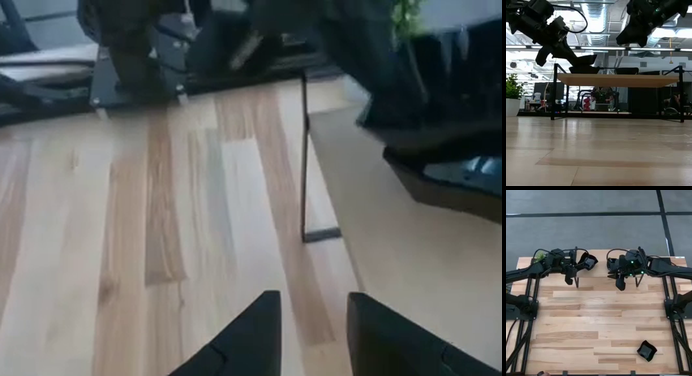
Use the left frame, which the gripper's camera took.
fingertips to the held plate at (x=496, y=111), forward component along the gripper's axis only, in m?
0.115m.
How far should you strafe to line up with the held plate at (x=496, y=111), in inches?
Right 3.8in.
